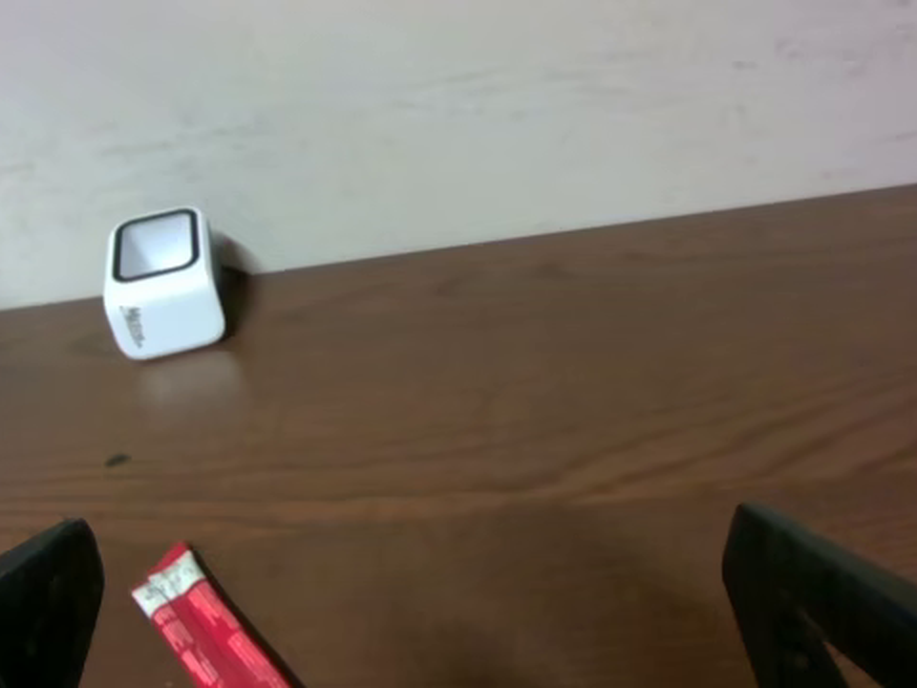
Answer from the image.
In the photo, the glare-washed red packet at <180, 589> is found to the left of the gripper.
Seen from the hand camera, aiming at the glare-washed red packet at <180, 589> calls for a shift down.
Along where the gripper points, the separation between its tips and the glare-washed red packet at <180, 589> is 0.145 m.
